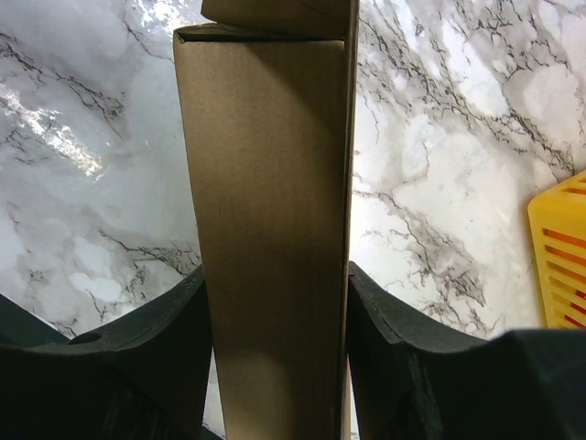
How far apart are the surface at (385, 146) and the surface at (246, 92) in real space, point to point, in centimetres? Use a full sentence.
The Euclidean distance from the surface at (385, 146) to the surface at (246, 92) measures 14.5 cm.
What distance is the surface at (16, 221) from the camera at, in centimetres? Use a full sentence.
Seen from the camera, the surface at (16, 221) lies at a depth of 18.4 cm.
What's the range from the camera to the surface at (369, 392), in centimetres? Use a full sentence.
As far as I can tell, the surface at (369, 392) is 9.5 cm from the camera.
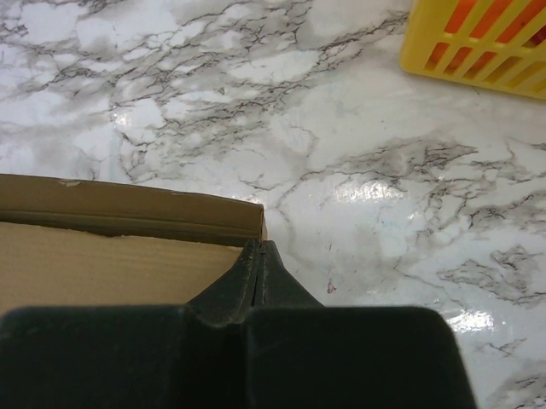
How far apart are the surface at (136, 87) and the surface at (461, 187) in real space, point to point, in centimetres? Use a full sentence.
The Euclidean distance from the surface at (136, 87) to the surface at (461, 187) measures 28.1 cm.
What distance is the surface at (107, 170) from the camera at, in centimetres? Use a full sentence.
Seen from the camera, the surface at (107, 170) lies at a depth of 28.4 cm.
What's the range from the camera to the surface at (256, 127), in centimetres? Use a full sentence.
As far as I can tell, the surface at (256, 127) is 27.5 cm from the camera.
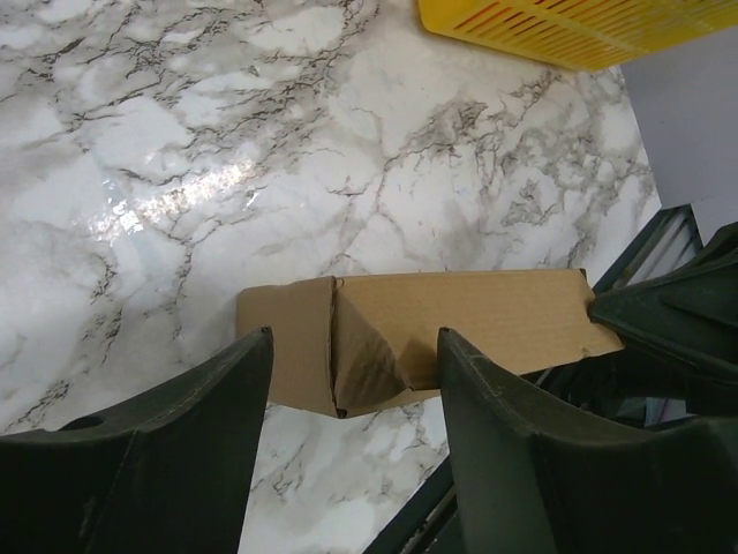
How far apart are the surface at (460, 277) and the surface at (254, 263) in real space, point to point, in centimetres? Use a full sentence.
The Euclidean distance from the surface at (460, 277) to the surface at (254, 263) measures 11.1 cm.
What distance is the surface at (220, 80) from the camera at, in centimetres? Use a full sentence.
Seen from the camera, the surface at (220, 80) lies at a depth of 23.8 cm.
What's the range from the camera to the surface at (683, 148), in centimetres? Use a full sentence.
As far as I can tell, the surface at (683, 148) is 58.6 cm from the camera.
